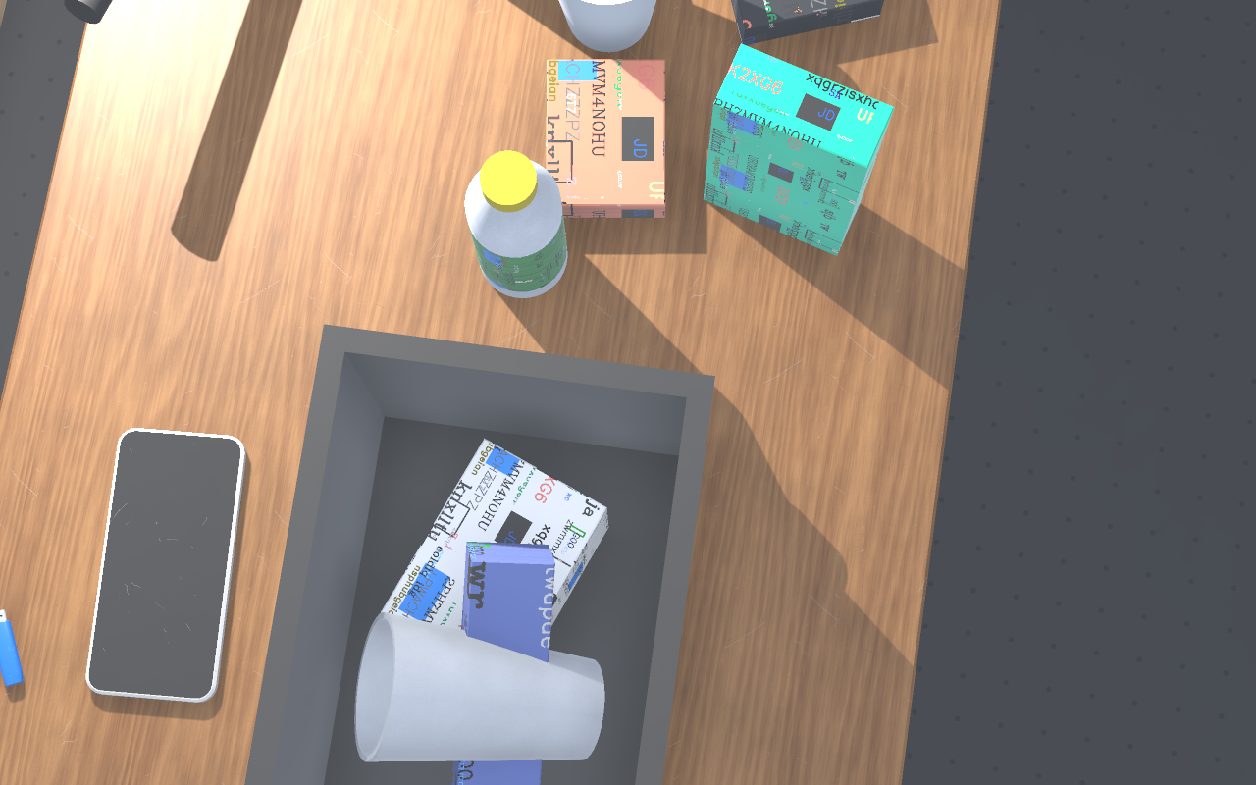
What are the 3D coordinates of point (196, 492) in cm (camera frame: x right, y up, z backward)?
(-24.9, -5.8, -118.5)

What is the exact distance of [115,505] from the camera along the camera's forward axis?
1183mm

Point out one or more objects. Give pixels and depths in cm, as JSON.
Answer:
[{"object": "box", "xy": [607, 136], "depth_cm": 121.0}, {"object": "phone", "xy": [166, 565], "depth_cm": 117.6}]

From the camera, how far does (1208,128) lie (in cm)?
194.2

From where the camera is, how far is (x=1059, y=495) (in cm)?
187.0

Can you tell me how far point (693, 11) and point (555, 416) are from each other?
28.8cm

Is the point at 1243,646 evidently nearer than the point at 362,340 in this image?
No

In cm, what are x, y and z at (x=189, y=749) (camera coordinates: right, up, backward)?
(-24.9, -20.2, -116.3)

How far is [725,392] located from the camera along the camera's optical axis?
1204 mm

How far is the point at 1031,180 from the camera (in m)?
1.93

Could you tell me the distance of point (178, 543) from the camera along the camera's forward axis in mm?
1179

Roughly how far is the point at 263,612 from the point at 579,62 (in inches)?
14.66

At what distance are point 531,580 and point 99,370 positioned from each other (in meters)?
0.33

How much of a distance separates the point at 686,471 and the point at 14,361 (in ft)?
1.44

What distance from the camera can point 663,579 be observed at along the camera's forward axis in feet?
3.32

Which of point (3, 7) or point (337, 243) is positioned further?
point (3, 7)

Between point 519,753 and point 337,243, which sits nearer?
point 519,753

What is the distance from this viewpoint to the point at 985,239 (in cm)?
192.0
